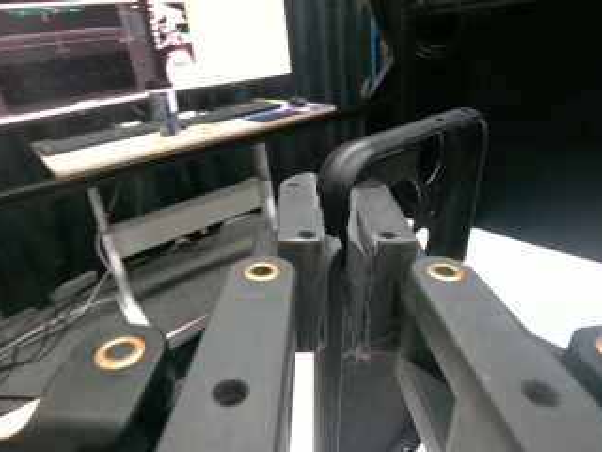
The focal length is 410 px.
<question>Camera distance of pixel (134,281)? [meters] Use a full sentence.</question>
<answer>From the lens, pixel (134,281) is about 1.99 m away.</answer>
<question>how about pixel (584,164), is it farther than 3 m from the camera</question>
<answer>No</answer>
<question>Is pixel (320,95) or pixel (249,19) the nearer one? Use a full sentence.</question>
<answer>Between pixel (320,95) and pixel (249,19), the one that comes first in depth is pixel (249,19).</answer>
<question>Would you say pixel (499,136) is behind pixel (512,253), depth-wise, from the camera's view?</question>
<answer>Yes</answer>
